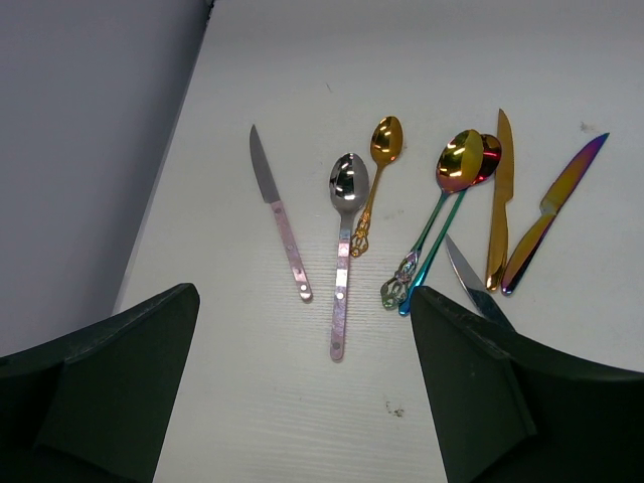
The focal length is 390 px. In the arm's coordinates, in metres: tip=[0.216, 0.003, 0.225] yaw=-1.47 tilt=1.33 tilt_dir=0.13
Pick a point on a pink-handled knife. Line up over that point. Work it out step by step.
Pink-handled knife: pixel (280, 216)
Where the gripper would land: (347, 374)
Gap right in the image ≈ -0.066 m
Gap up in the image ≈ 0.161 m
Image right, in the arm's axes = (cos(yaw), sin(yaw)) = (cos(-1.47), sin(-1.47)) = (0.101, -0.995)
Image up, in the arm's axes = (-sin(yaw), cos(yaw)) = (0.995, 0.101)
Move = gap right × image right + gap up × image up = -0.066 × (0.101, -0.995) + 0.161 × (0.995, 0.101) = (0.154, 0.082) m
Goal = tip + move = (0.216, 0.003) + (0.154, 0.082) = (0.370, 0.085) m
Distance to move = √(0.154² + 0.082²) = 0.174 m
Lined up already (within 0.02 m)? 0.174 ≥ 0.02, so no
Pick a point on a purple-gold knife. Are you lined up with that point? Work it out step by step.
Purple-gold knife: pixel (553, 211)
Where the gripper would land: (347, 374)
Gap right in the image ≈ 0.203 m
Gap up in the image ≈ 0.145 m
Image right, in the arm's axes = (cos(yaw), sin(yaw)) = (cos(-1.47), sin(-1.47)) = (0.101, -0.995)
Image up, in the arm's axes = (-sin(yaw), cos(yaw)) = (0.995, 0.101)
Move = gap right × image right + gap up × image up = 0.203 × (0.101, -0.995) + 0.145 × (0.995, 0.101) = (0.165, -0.187) m
Goal = tip + move = (0.216, 0.003) + (0.165, -0.187) = (0.381, -0.184) m
Distance to move = √(0.165² + (-0.187)²) = 0.249 m
Lined up (within 0.02 m)? 0.249 ≥ 0.02, so no
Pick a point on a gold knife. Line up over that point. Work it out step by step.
Gold knife: pixel (500, 196)
Where the gripper would land: (347, 374)
Gap right in the image ≈ 0.158 m
Gap up in the image ≈ 0.167 m
Image right, in the arm's axes = (cos(yaw), sin(yaw)) = (cos(-1.47), sin(-1.47)) = (0.101, -0.995)
Image up, in the arm's axes = (-sin(yaw), cos(yaw)) = (0.995, 0.101)
Move = gap right × image right + gap up × image up = 0.158 × (0.101, -0.995) + 0.167 × (0.995, 0.101) = (0.182, -0.140) m
Goal = tip + move = (0.216, 0.003) + (0.182, -0.140) = (0.398, -0.137) m
Distance to move = √(0.182² + (-0.140)²) = 0.230 m
Lined up already (within 0.02 m)? 0.230 ≥ 0.02, so no
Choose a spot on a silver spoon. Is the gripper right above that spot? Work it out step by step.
Silver spoon: pixel (345, 242)
Where the gripper would land: (347, 374)
Gap right in the image ≈ 0.002 m
Gap up in the image ≈ 0.126 m
Image right, in the arm's axes = (cos(yaw), sin(yaw)) = (cos(-1.47), sin(-1.47)) = (0.101, -0.995)
Image up, in the arm's axes = (-sin(yaw), cos(yaw)) = (0.995, 0.101)
Move = gap right × image right + gap up × image up = 0.002 × (0.101, -0.995) + 0.126 × (0.995, 0.101) = (0.126, 0.011) m
Goal = tip + move = (0.216, 0.003) + (0.126, 0.011) = (0.342, 0.014) m
Distance to move = √(0.126² + 0.011²) = 0.126 m
Lined up (within 0.02 m)? 0.126 ≥ 0.02, so no
